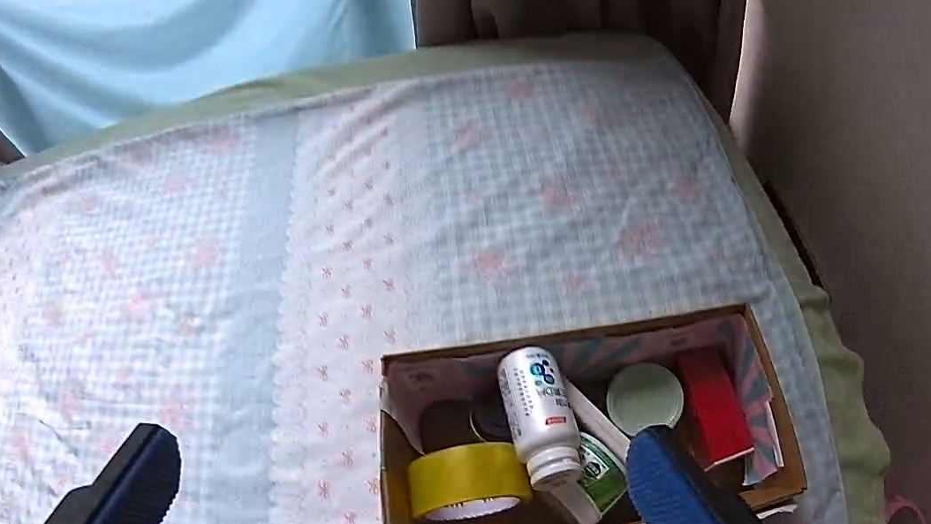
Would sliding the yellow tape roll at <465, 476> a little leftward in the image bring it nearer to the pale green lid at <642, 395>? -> no
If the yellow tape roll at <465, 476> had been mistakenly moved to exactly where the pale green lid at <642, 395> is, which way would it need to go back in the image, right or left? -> left
